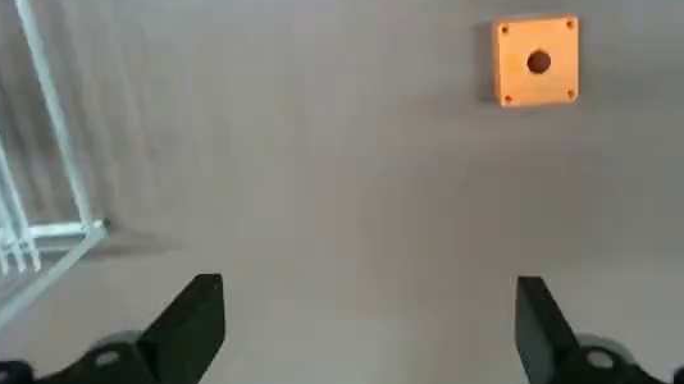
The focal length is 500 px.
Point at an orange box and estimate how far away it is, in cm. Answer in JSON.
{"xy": [534, 50], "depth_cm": 45.0}
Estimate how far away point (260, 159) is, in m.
0.511
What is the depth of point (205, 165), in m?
0.514
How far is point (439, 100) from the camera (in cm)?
49.3
